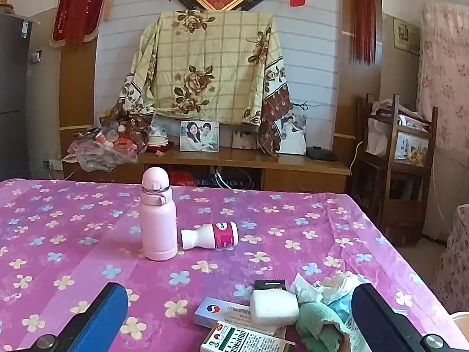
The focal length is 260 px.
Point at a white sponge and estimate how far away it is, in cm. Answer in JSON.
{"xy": [272, 307], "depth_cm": 31.0}
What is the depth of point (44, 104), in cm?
157.1
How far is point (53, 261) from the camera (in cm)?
42.3
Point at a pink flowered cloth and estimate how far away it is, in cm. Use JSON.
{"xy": [19, 258], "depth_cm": 40.5}
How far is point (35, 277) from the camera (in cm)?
36.8
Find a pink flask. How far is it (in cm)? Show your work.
Pixel: (158, 208)
Edges: (139, 214), (175, 212)
Apparent span = √((175 - 139)² + (214 - 212)²) = 36 px
True span ≈ 6.4 cm
Distance = focal length · true span / apparent span = 260 · 6.4 / 36 = 46.2 cm
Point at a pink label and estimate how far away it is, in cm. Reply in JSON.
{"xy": [222, 231], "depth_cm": 50.8}
